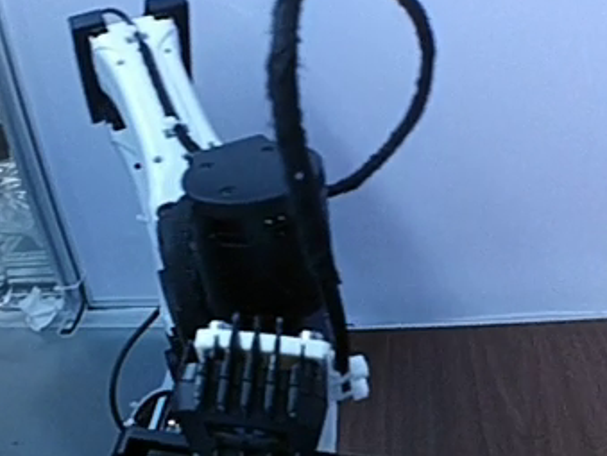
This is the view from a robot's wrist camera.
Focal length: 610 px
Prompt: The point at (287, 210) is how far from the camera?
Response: 21.5cm or so.

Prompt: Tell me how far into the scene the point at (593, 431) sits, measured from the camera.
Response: It's 55.8cm away.

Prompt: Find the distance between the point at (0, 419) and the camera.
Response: Somewhere near 63.3cm.

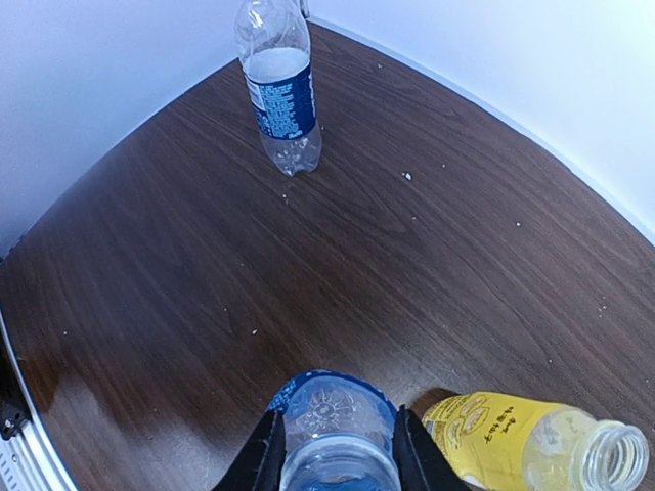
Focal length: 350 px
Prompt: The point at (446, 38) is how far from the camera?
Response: 42.0cm or so.

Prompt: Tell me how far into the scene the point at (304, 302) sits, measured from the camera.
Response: It's 32.9cm away.

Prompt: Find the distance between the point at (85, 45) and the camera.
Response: Somewhere near 34.7cm.

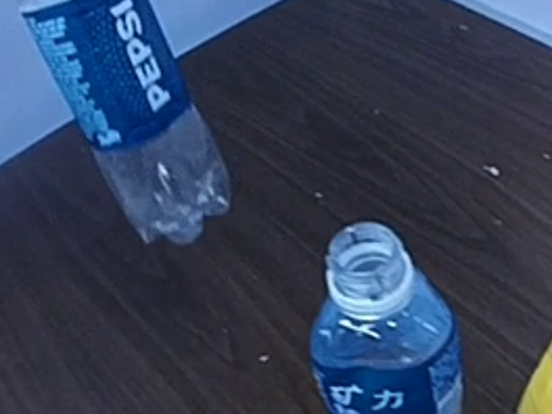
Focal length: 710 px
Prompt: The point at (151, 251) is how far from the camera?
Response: 55.7cm or so.

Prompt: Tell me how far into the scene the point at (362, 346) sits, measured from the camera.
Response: It's 26.4cm away.

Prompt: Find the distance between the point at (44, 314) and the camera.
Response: Somewhere near 53.4cm.

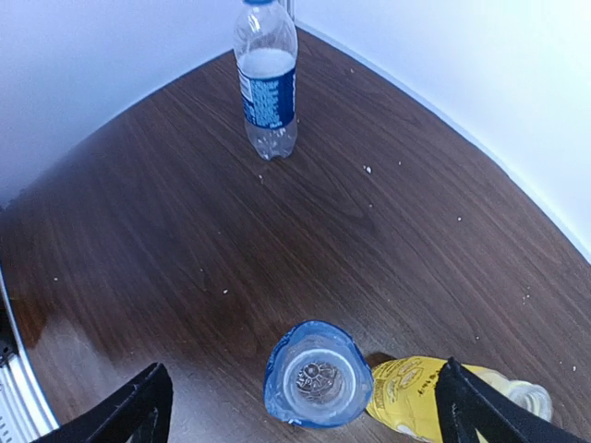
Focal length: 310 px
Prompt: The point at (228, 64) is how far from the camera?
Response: 50.7cm or so.

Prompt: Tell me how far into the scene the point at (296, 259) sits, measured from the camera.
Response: It's 35.0cm away.

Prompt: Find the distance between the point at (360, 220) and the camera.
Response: Somewhere near 37.3cm.

